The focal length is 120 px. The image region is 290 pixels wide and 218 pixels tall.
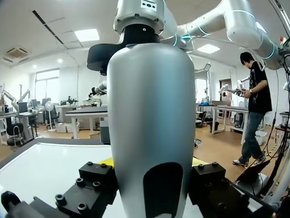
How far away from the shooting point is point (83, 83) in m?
4.485

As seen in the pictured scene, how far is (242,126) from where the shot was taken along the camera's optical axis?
8.361 feet

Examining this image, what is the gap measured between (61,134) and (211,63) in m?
6.296

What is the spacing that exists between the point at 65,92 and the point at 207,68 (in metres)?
5.783

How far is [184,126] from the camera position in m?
0.064

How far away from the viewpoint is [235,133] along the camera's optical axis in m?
2.615

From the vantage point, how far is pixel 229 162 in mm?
1348

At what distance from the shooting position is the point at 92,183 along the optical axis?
0.212 feet

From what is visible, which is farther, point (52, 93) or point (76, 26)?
point (52, 93)

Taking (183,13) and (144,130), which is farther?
(183,13)

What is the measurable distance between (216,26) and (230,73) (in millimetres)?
6065

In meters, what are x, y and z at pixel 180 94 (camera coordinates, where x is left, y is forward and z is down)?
(-0.019, 0.062, -0.008)

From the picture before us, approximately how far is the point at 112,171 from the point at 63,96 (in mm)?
5529

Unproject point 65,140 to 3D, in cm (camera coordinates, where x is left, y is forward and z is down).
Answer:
(34.9, 42.7, 13.2)

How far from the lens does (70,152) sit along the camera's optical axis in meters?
0.324

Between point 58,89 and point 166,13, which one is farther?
point 58,89

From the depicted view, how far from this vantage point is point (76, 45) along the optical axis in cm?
283.0
